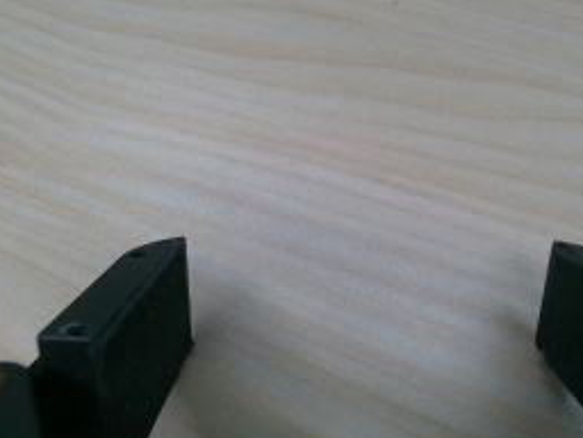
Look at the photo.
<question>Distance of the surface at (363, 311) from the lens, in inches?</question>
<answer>4.2 in.</answer>
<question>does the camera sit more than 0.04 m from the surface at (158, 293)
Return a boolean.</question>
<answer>True</answer>
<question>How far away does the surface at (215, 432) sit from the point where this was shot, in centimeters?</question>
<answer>9.5 cm.</answer>
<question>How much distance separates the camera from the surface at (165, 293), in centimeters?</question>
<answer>7.9 cm.</answer>
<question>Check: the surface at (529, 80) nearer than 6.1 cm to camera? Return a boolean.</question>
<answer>False</answer>
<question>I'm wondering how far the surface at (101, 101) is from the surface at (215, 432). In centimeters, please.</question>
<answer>9.5 cm.</answer>
